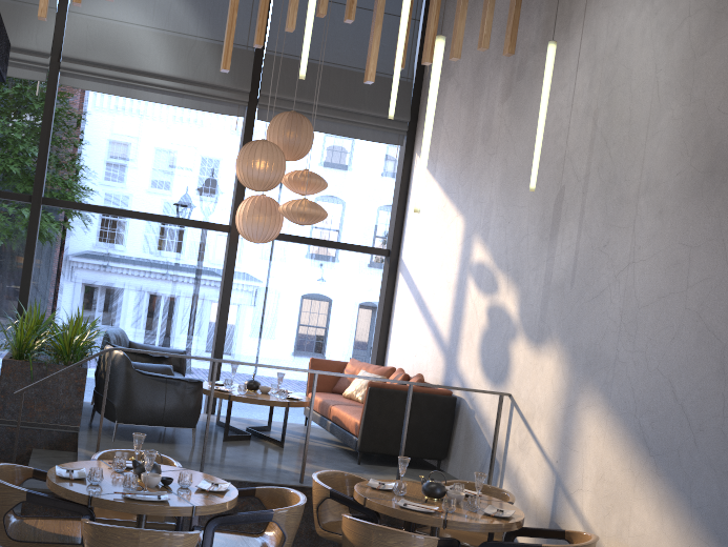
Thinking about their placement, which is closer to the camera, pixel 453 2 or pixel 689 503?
pixel 689 503

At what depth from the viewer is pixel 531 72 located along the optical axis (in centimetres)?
794

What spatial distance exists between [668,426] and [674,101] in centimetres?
200

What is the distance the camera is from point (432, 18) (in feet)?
24.9

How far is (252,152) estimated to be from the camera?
845 centimetres

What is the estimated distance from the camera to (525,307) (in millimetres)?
7408

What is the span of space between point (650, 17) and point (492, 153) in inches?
91.6

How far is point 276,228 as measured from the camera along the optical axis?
8997 millimetres

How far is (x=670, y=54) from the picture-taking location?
19.9ft

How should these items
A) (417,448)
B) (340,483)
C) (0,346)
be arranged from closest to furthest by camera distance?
(340,483)
(0,346)
(417,448)

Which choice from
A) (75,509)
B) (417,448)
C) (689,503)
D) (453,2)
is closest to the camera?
(75,509)

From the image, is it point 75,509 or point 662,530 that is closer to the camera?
point 75,509

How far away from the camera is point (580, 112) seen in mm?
7042

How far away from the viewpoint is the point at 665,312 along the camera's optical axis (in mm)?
5699

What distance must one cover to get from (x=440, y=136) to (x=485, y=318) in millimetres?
2474

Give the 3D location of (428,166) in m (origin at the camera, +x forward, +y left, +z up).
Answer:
(9.98, -0.67, 1.13)

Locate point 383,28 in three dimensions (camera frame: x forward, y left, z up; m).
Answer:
(10.41, -0.21, 2.69)

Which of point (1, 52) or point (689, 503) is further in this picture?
point (689, 503)

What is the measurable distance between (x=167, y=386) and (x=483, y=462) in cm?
269

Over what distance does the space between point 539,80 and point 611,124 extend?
1320 millimetres

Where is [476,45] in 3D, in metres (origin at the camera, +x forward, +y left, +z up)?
(9.18, -1.08, 2.20)

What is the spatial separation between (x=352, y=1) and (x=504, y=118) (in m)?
1.78

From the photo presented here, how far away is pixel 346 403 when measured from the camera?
9198 mm
